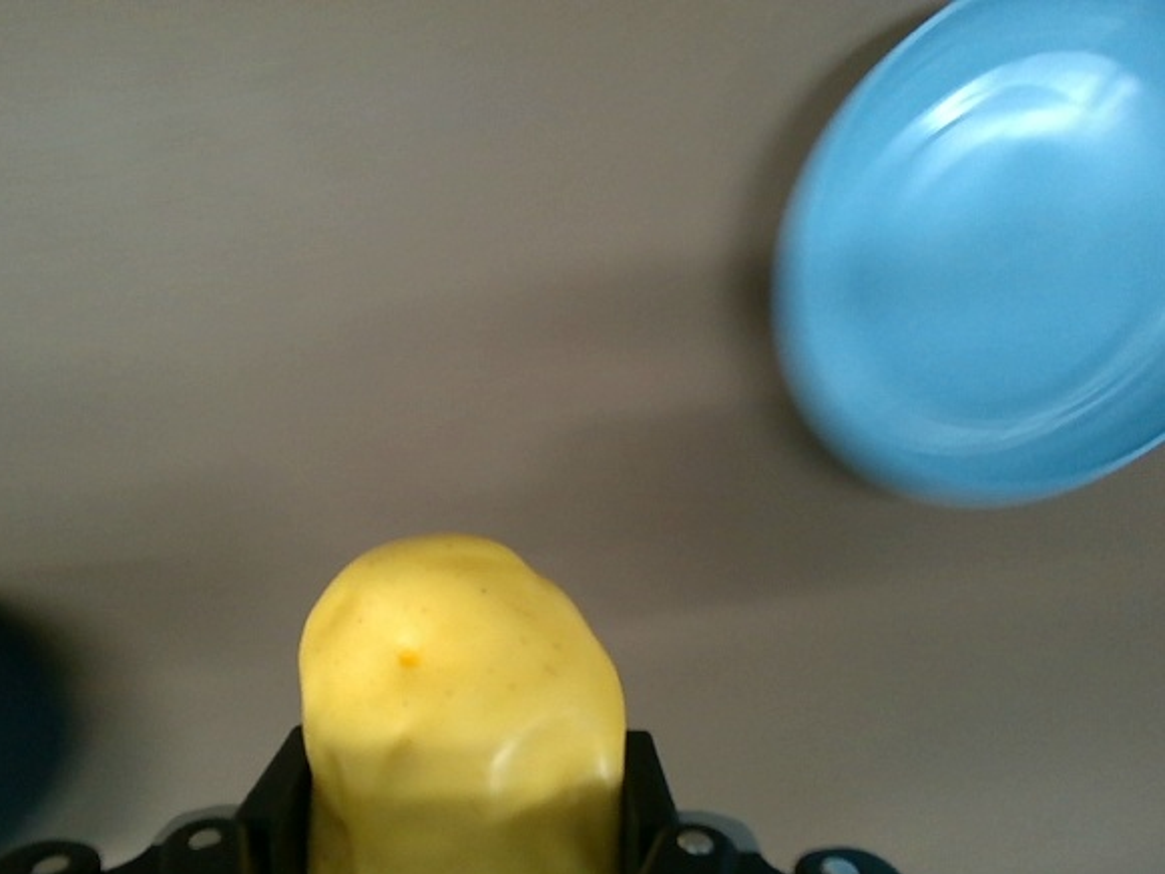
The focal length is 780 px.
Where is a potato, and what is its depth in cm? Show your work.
Location: (467, 702)
Endpoints: (308, 749), (621, 749)
Apparent span = 621 - 308 = 313 px
Actual span ≈ 5.4 cm
Distance from the camera = focal length * actual span / apparent span = 780 * 5.4 / 313 = 13.5 cm
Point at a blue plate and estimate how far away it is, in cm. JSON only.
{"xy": [971, 260], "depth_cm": 31.2}
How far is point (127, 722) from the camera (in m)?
0.39
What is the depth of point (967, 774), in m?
0.40
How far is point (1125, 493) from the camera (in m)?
0.35
